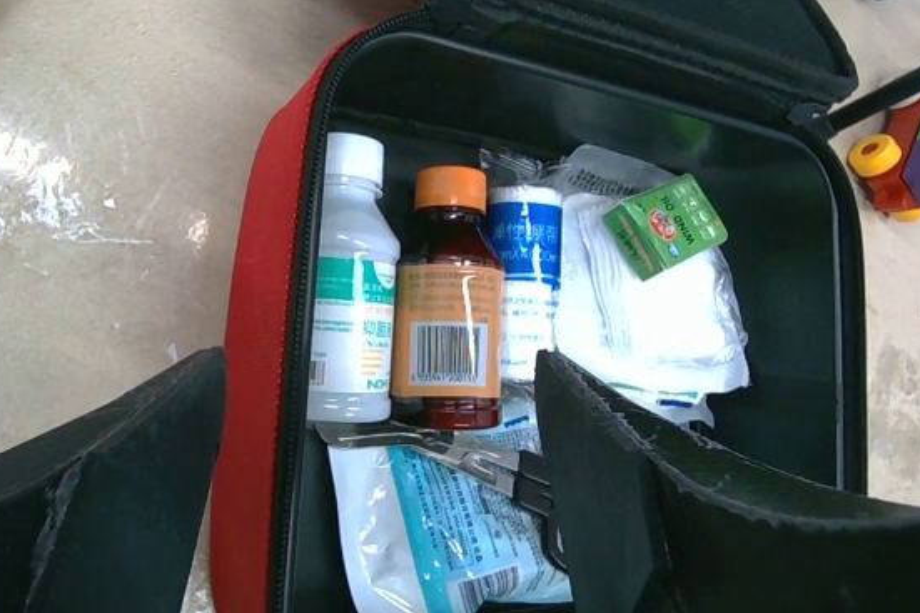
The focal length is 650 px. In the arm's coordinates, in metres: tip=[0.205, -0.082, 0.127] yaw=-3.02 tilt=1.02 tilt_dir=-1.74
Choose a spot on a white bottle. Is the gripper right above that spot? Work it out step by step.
White bottle: at (351, 286)
Where the gripper would land: (264, 350)
Offset right in the picture ≈ 0.019 m
Offset up in the picture ≈ 0.023 m
Picture right, in the arm's axes = (cos(yaw), sin(yaw)) = (cos(-3.02), sin(-3.02)) = (-0.993, -0.121)
Picture up, in the arm's axes = (-sin(yaw), cos(yaw)) = (0.121, -0.993)
Move = offset right × picture right + offset up × picture up = 0.019 × (-0.993, -0.121) + 0.023 × (0.121, -0.993) = (-0.016, -0.025) m
New position = tip + move = (0.205, -0.082) + (-0.016, -0.025) = (0.189, -0.107) m
Length of the move = √((-0.016)² + (-0.025)²) = 0.030 m
Lined up (within 0.02 m)? 0.030 ≥ 0.02, so no
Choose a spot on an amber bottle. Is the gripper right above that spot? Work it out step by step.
Amber bottle: at (448, 303)
Where the gripper would land: (264, 350)
Offset right in the picture ≈ 0.058 m
Offset up in the picture ≈ 0.017 m
Picture right, in the arm's axes = (cos(yaw), sin(yaw)) = (cos(-3.02), sin(-3.02)) = (-0.993, -0.121)
Picture up, in the arm's axes = (-sin(yaw), cos(yaw)) = (0.121, -0.993)
Move = offset right × picture right + offset up × picture up = 0.058 × (-0.993, -0.121) + 0.017 × (0.121, -0.993) = (-0.056, -0.024) m
New position = tip + move = (0.205, -0.082) + (-0.056, -0.024) = (0.149, -0.106) m
Length of the move = √((-0.056)² + (-0.024)²) = 0.061 m
Lined up (within 0.02 m)? 0.061 ≥ 0.02, so no
